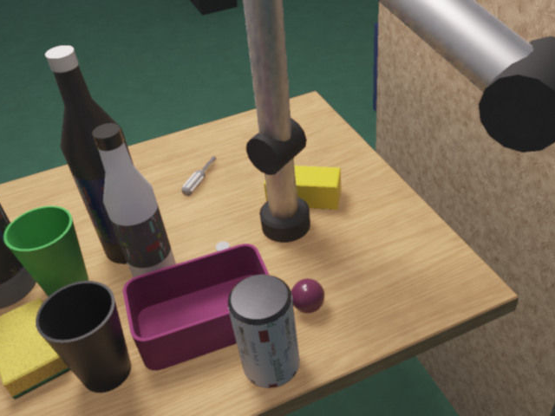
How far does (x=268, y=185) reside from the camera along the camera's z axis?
77.0cm

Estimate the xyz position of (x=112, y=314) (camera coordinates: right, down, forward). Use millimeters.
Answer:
(-171, 110, 602)

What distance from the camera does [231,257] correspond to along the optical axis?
742mm

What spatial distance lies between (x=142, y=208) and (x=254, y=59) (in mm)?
219

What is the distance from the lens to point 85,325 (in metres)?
0.668

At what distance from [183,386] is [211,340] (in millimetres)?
59

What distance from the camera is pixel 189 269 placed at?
0.730 metres

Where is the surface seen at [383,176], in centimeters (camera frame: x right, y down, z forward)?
(16.8, -5.0, 90.5)

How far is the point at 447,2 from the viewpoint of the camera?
1.278 ft

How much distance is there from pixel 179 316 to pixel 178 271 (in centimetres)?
5.7

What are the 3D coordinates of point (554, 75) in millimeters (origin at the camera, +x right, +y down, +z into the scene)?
(166, -79, 340)

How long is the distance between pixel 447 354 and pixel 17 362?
94.1 cm

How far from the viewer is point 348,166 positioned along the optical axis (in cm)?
93.2

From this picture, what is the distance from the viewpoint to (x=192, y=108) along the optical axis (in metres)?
2.509

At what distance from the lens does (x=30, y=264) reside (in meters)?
0.716

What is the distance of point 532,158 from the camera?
814mm

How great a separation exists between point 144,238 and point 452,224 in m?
0.619
